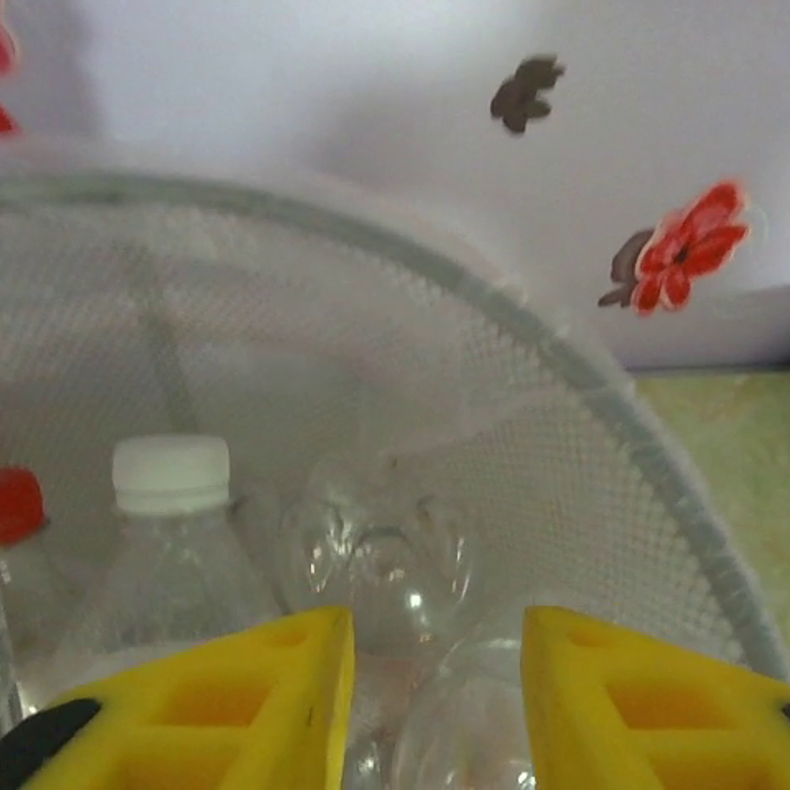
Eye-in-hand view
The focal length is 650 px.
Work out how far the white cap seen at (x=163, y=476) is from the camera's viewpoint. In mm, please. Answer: 183 mm
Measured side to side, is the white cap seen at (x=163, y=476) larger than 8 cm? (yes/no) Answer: no
